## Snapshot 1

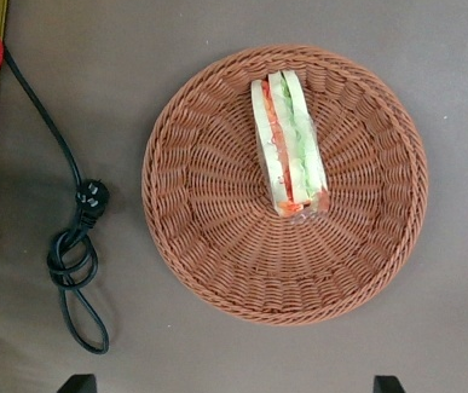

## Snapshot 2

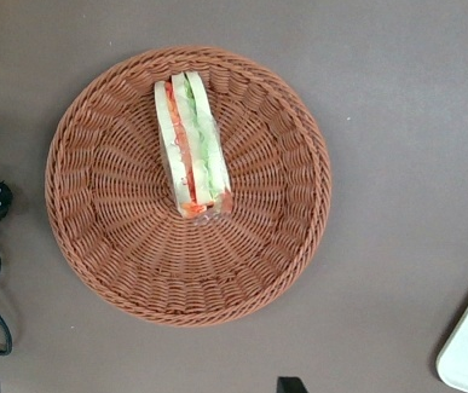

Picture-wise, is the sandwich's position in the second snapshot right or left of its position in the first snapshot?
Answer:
left
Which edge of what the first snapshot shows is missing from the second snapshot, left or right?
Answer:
left
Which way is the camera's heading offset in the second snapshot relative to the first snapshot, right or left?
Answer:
right
